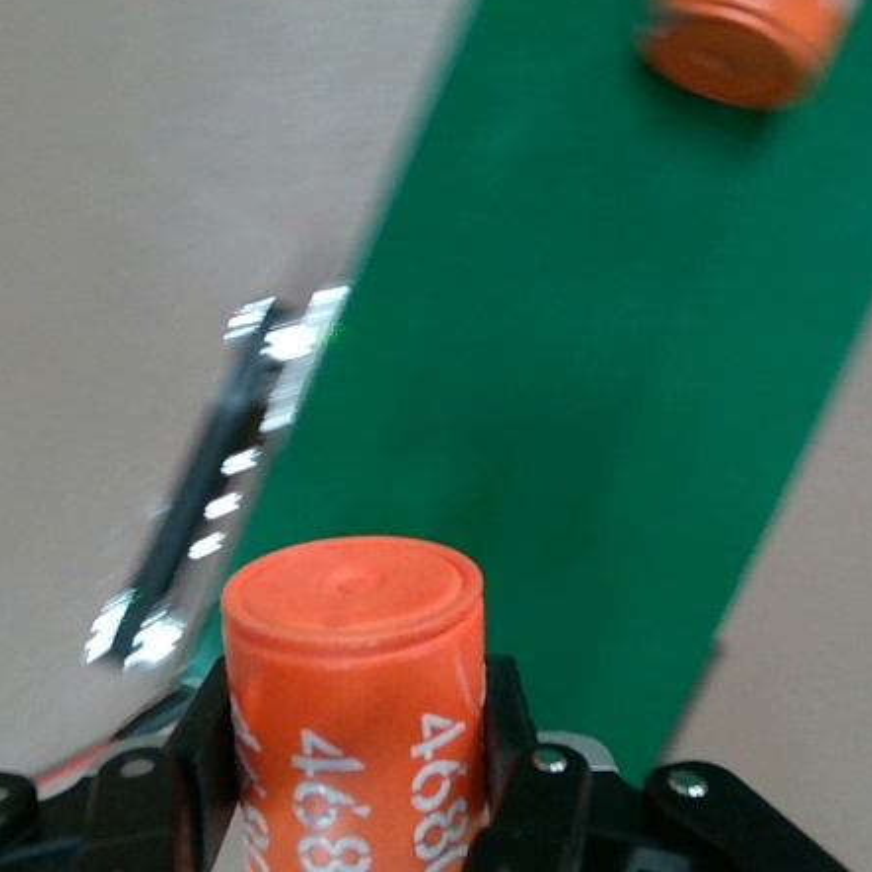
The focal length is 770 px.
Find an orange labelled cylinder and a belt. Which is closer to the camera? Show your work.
Orange labelled cylinder: at (354, 683), depth ≈ 11.5 cm
Belt: at (606, 362), depth ≈ 22.4 cm
Depths: 11.5 < 22.4
Answer: orange labelled cylinder
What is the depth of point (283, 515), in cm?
22.9
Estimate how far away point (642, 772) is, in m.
0.242
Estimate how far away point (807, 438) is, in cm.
22.8
